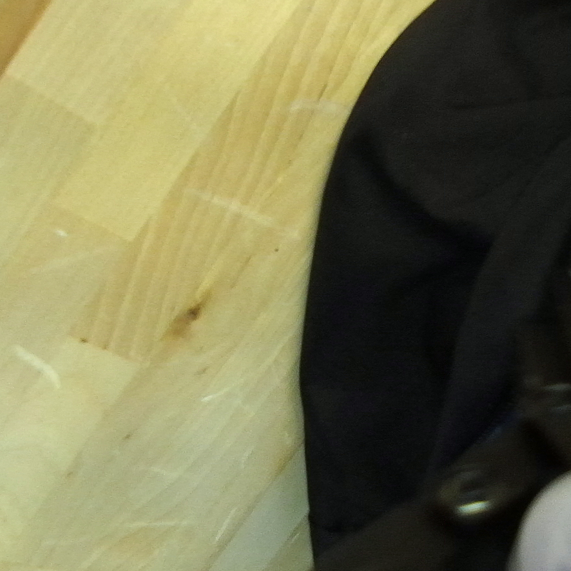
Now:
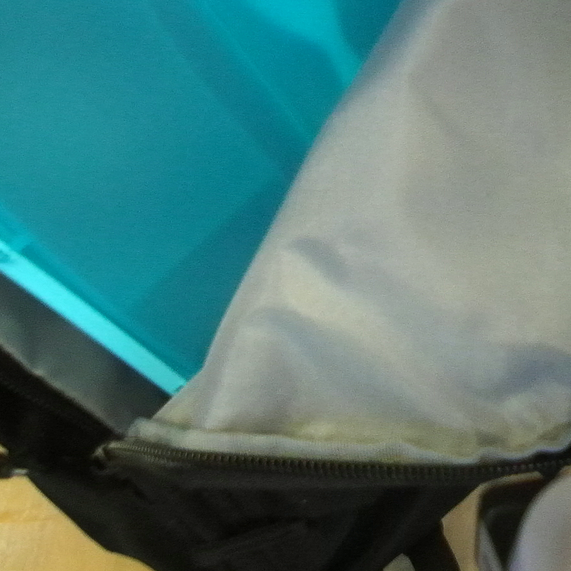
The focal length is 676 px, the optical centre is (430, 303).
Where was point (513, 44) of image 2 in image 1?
out of view
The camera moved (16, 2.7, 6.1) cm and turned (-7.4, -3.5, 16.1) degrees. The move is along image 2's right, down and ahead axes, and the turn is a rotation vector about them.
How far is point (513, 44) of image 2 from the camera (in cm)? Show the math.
Match in image 1: out of view, so can't triangulate
Depth by eye ≈ 16.8 cm
